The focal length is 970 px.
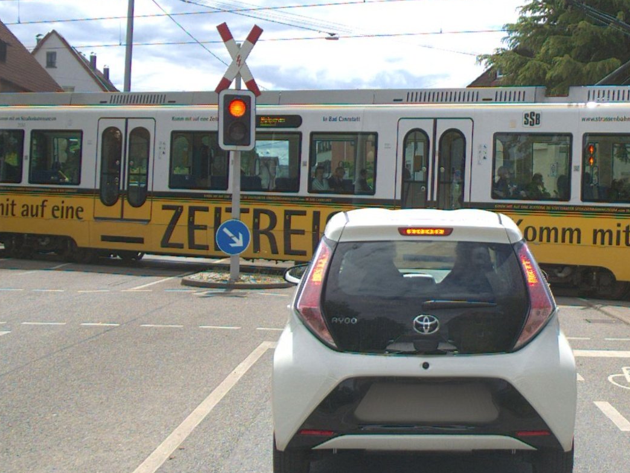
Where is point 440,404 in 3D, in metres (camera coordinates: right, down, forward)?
(0.66, 0.84, 5.12)

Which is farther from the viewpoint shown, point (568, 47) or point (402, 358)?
point (568, 47)

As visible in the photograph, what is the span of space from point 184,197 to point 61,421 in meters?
14.2

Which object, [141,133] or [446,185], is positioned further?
[141,133]

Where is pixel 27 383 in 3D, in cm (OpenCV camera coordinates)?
(-235, 115, 841)

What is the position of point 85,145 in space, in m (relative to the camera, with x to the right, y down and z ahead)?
(-5.10, -1.96, 22.51)

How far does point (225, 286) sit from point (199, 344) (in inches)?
247

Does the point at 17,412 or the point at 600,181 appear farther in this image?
the point at 600,181

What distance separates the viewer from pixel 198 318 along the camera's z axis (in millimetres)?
12847

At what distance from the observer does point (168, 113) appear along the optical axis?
21.3m

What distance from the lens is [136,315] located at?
13.0 m

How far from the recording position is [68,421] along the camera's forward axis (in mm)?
6942

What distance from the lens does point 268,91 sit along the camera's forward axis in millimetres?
20589

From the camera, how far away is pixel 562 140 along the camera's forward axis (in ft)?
56.6

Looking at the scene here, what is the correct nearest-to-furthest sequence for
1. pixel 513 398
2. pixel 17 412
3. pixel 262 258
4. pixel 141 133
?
pixel 513 398, pixel 17 412, pixel 262 258, pixel 141 133

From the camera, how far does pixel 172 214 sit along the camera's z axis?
21229 mm

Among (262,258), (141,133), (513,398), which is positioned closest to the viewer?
(513,398)

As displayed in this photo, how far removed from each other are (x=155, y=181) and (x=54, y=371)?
12847mm

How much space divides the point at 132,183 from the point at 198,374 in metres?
13.5

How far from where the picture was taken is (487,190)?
707 inches

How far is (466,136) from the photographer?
18066 millimetres

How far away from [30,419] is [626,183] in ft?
40.8

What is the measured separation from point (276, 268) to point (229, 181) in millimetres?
2532
